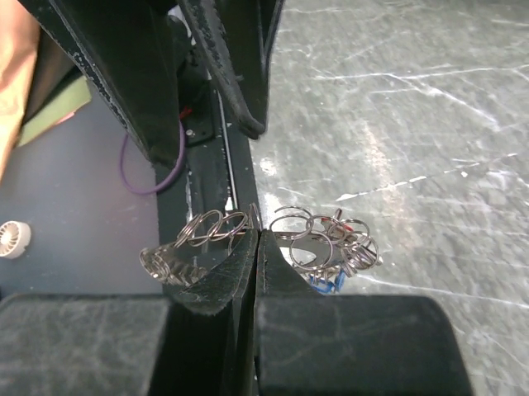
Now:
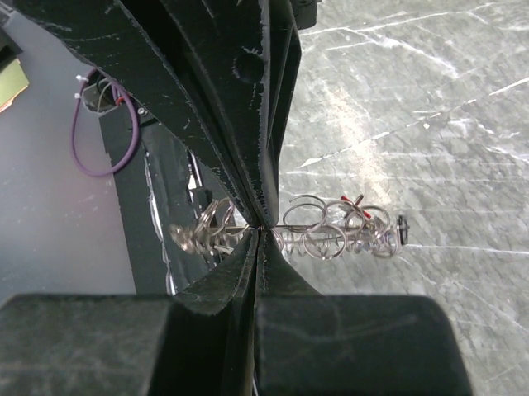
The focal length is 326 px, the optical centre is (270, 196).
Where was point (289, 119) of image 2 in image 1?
[329, 154]
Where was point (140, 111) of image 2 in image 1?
[188, 133]
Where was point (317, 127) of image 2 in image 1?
[355, 164]
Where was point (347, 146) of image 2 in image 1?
[383, 186]
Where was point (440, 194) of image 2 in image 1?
[474, 243]
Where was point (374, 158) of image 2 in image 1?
[409, 200]
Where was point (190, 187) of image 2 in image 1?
[227, 208]
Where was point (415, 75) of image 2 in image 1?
[456, 124]
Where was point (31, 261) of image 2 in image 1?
[69, 261]
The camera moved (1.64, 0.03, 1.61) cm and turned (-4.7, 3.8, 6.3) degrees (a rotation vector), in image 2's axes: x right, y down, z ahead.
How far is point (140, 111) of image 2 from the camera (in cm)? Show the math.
Same point in image 1: (188, 133)
Lens distortion: small
Without the rotation = (188, 133) rotated by (4.7, -3.8, -6.3) degrees = (155, 114)
Parallax in x = 155 − 140 = 15 px
Pixels from centre = 155 − 270 = -115 px
Depth = (focal length × move right − pixels from centre × move ahead) / parallax = (326 × 1.64 − (-115) × 1.61) / 15 = (534.64 − (-185.15)) / 15 = 719.79 / 15 = 48.0 cm
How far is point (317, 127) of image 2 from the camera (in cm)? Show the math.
Same point in image 1: (355, 164)
Lens distortion: small
Without the rotation = (355, 164) rotated by (4.7, -3.8, -6.3) degrees = (328, 129)
Parallax in x = 328 − 317 = 11 px
Pixels from centre = 328 − 270 = 58 px
Depth = (focal length × move right − pixels from centre × move ahead) / parallax = (326 × 1.64 − 58 × 1.61) / 11 = (534.64 − 93.38) / 11 = 441.26 / 11 = 40.1 cm
